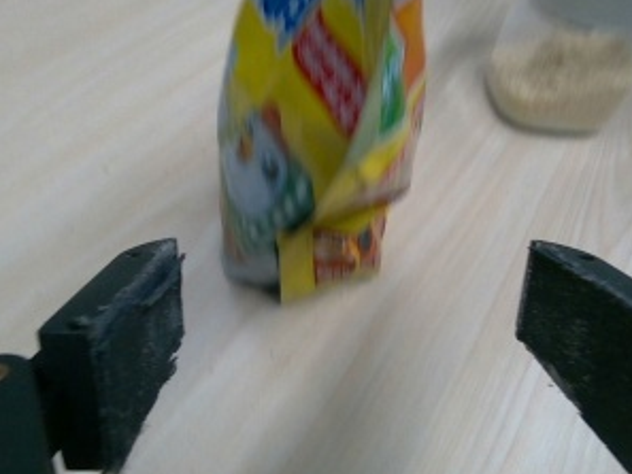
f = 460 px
### From this vantage point, how far off is the pouch at (318, 143)?
4.9 in

### Is the spot at (452, 154) further back in the scene than the spot at (220, 455)?
yes

### For the log: distance between the spot at (220, 455) and the pouch at (318, 143)?
4.5 in

### what depth is the spot at (211, 268) at
8.1 in

